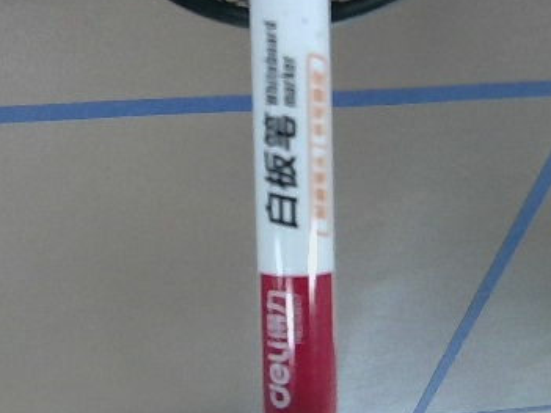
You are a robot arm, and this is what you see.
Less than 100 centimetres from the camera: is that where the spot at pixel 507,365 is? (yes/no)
Yes
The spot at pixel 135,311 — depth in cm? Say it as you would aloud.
Forty-seven centimetres
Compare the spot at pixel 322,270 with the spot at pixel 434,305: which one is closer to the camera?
The spot at pixel 322,270
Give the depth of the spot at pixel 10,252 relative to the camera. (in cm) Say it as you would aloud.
Forty-one centimetres
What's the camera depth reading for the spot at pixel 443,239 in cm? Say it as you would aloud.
Forty-four centimetres
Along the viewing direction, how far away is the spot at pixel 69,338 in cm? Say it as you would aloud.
Forty-nine centimetres
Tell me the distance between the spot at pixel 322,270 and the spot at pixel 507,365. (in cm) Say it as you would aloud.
Fifty-one centimetres
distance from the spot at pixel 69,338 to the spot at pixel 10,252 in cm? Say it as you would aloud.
Ten centimetres
